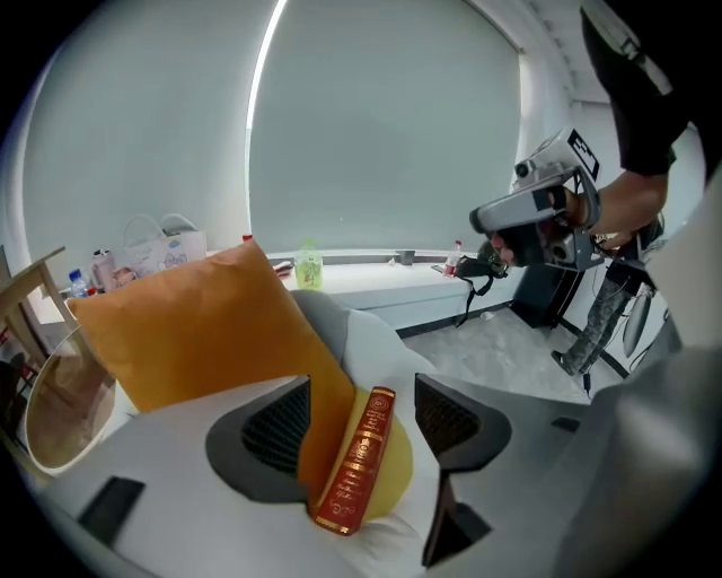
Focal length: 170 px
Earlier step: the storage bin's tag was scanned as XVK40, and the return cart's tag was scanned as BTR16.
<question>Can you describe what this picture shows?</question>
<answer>It is a wide view of a room with gripper jaws in the foreground, cushions and a red item with gold lettering on a seat, covered windows behind, and a person's arm with a handheld device on the right.</answer>
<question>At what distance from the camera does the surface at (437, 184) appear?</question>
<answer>80.4 centimetres.</answer>
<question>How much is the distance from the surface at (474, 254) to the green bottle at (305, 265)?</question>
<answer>124.8 centimetres.</answer>
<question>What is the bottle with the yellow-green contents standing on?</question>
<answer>It is standing on the white windowsill.</answer>
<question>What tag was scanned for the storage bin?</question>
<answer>The storage bin's tag was XVK40.</answer>
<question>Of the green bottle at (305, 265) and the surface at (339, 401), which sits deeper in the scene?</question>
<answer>The green bottle at (305, 265).</answer>
